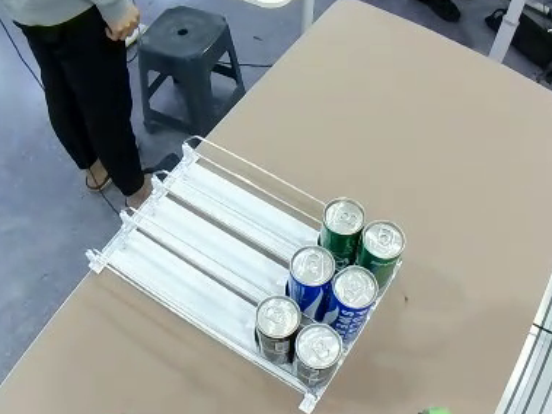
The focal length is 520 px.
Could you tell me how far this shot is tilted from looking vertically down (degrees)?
Approx. 32°.
